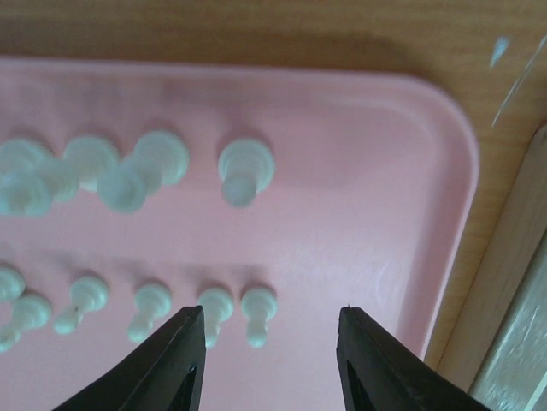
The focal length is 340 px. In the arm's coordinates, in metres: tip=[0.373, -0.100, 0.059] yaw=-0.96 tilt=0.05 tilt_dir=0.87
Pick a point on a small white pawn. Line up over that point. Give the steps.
Small white pawn: at (88, 290)
Going straight down, the gripper lands at: (274, 252)
Gap right in the image ≈ -0.077 m
Gap up in the image ≈ -0.016 m
Image right, in the arm's axes = (cos(yaw), sin(yaw)) = (cos(-0.96), sin(-0.96)) = (0.574, -0.819)
Image up, in the arm's axes = (-sin(yaw), cos(yaw)) = (0.819, 0.574)
Move = gap right * image right + gap up * image up = -0.077 * (0.574, -0.819) + (-0.016) * (0.819, 0.574) = (-0.057, 0.054) m
Goal = tip + move = (0.373, -0.100) + (-0.057, 0.054) = (0.316, -0.046) m
Length of the move = sqrt((-0.057)^2 + 0.054^2) = 0.079 m
Lined up before moving (within 0.02 m)? 0.079 >= 0.02, so no
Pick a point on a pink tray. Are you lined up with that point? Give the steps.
Pink tray: at (355, 224)
Going straight down, the gripper lands at: (274, 252)
Gap right in the image ≈ 0.031 m
Gap up in the image ≈ 0.013 m
Image right, in the arm's axes = (cos(yaw), sin(yaw)) = (cos(-0.96), sin(-0.96)) = (0.574, -0.819)
Image up, in the arm's axes = (-sin(yaw), cos(yaw)) = (0.819, 0.574)
Move = gap right * image right + gap up * image up = 0.031 * (0.574, -0.819) + 0.013 * (0.819, 0.574) = (0.028, -0.018) m
Goal = tip + move = (0.373, -0.100) + (0.028, -0.018) = (0.401, -0.118) m
Length of the move = sqrt(0.028^2 + (-0.018)^2) = 0.033 m
Lined up (within 0.02 m)? 0.033 >= 0.02, so no
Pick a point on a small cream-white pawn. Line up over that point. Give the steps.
Small cream-white pawn: at (31, 310)
Going straight down, the gripper lands at: (274, 252)
Gap right in the image ≈ -0.105 m
Gap up in the image ≈ -0.026 m
Image right, in the arm's axes = (cos(yaw), sin(yaw)) = (cos(-0.96), sin(-0.96)) = (0.574, -0.819)
Image up, in the arm's axes = (-sin(yaw), cos(yaw)) = (0.819, 0.574)
Move = gap right * image right + gap up * image up = -0.105 * (0.574, -0.819) + (-0.026) * (0.819, 0.574) = (-0.082, 0.071) m
Goal = tip + move = (0.373, -0.100) + (-0.082, 0.071) = (0.291, -0.029) m
Length of the move = sqrt((-0.082)^2 + 0.071^2) = 0.108 m
Lined up before moving (within 0.02 m)? 0.108 >= 0.02, so no
